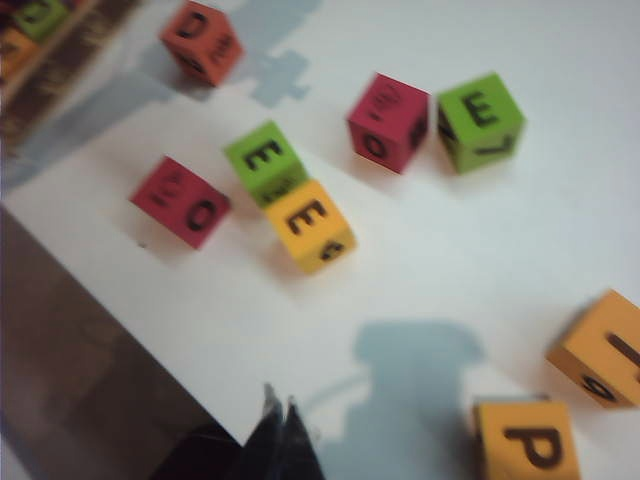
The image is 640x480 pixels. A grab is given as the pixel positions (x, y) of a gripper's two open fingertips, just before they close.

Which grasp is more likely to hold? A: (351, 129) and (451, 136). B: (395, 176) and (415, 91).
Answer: B

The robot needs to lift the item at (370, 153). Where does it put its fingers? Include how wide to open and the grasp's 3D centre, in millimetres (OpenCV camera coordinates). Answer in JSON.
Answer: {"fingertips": [[343, 126], [428, 145]], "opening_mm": 78, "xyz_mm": [51, -89, 396]}

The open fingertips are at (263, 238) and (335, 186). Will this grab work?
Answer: Yes

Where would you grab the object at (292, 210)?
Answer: [[277, 255], [350, 208]]

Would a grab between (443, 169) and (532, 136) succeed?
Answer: Yes

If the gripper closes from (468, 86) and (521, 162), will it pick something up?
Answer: Yes

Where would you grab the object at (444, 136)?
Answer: [[436, 166], [530, 121]]

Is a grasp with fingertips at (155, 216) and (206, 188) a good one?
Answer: No

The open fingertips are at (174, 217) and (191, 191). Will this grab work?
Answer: No

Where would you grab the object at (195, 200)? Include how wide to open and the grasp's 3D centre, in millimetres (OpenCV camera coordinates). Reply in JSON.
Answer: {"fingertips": [[162, 244], [203, 167]], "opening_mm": 79, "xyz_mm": [-128, -30, 408]}

